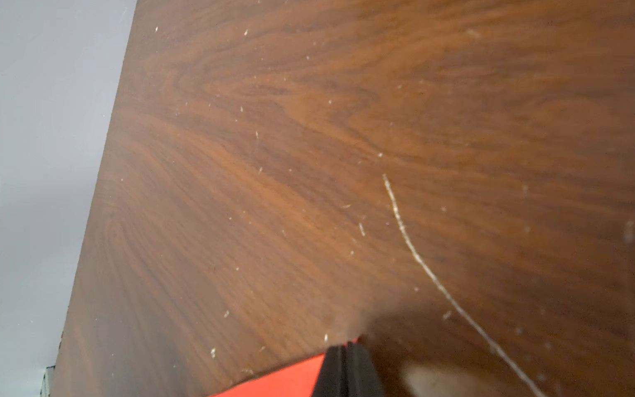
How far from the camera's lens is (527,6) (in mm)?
78

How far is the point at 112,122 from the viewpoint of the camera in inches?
18.34

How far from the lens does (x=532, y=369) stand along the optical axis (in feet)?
0.21

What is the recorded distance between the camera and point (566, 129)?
0.07 metres

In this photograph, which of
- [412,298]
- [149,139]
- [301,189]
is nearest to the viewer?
[412,298]

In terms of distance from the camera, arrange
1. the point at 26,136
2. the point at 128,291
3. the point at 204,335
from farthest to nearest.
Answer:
the point at 26,136 > the point at 128,291 > the point at 204,335

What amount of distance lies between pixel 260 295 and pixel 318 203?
55 mm

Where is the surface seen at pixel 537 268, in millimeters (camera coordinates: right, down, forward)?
(56, 16, 67)

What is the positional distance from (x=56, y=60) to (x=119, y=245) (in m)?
0.33

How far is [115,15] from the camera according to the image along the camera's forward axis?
488 millimetres

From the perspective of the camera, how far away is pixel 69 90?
1.553ft

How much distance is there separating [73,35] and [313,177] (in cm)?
55.4

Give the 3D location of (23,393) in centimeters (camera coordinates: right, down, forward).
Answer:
(-52.4, 32.7, 53.0)

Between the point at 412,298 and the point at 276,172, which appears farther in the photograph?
the point at 276,172

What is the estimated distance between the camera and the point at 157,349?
0.707 ft

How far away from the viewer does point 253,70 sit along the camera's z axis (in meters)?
0.18

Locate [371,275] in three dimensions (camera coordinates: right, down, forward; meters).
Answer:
(0.020, 0.026, 0.099)

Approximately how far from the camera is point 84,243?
0.47 meters

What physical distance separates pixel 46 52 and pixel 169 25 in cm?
26.9

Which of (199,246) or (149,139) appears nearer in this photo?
(199,246)

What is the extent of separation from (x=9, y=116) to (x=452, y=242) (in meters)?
0.62

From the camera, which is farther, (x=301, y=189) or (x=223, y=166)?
(x=223, y=166)

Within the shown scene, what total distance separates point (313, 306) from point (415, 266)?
49 mm
